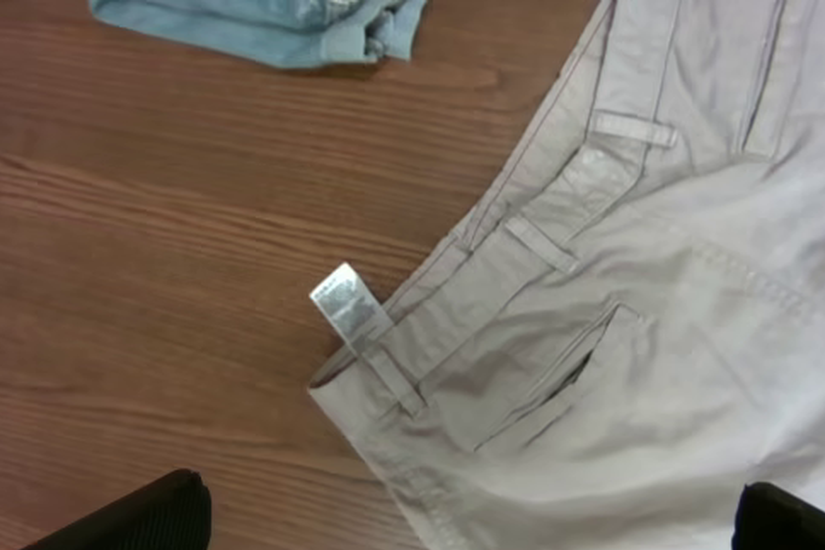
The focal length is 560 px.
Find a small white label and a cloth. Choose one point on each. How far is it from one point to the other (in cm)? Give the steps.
Small white label: at (346, 303), depth ≈ 39.0 cm
Cloth: at (706, 315), depth ≈ 35.9 cm
Gap in the image plane ≈ 24.1 cm
Depth gap = 39.0 - 35.9 = 3.1 cm
Distance = √(gap in the image plane² + depth gap²) = √(24.1² + 3.1²) = 24.3 cm
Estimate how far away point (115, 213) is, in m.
0.410
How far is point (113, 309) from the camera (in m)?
0.415
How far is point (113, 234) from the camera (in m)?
0.411
